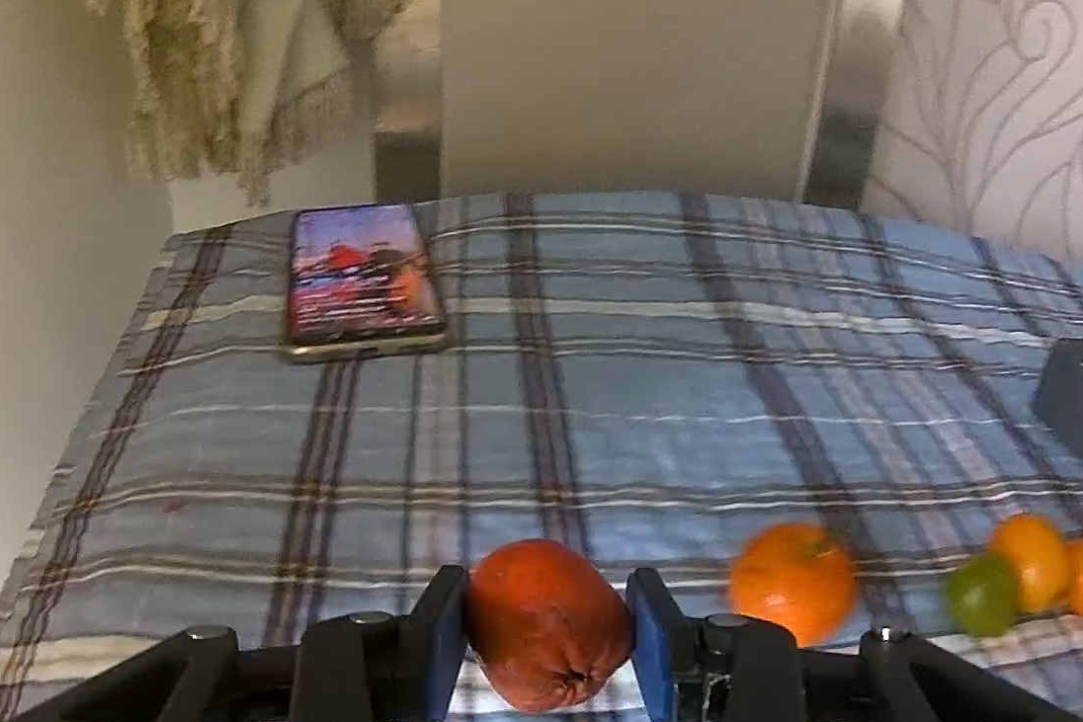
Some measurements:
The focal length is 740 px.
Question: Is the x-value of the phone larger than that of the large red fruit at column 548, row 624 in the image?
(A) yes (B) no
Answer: B

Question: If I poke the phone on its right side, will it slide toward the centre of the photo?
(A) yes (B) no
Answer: B

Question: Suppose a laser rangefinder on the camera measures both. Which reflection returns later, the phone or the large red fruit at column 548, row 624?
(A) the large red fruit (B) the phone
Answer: B

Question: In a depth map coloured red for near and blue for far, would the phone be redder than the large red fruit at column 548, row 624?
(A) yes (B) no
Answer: B

